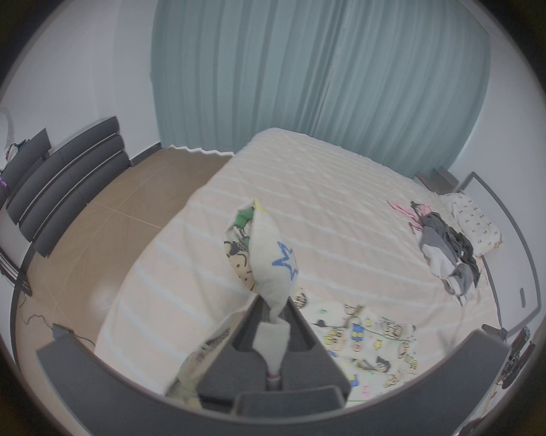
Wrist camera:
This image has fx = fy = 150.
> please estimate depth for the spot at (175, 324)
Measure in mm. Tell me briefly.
Approximately 188 millimeters.
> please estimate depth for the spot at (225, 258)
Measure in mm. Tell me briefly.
Approximately 295 millimeters.
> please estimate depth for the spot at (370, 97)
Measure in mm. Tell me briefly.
Approximately 843 millimeters.
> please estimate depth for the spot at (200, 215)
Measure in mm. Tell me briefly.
Approximately 360 millimeters.
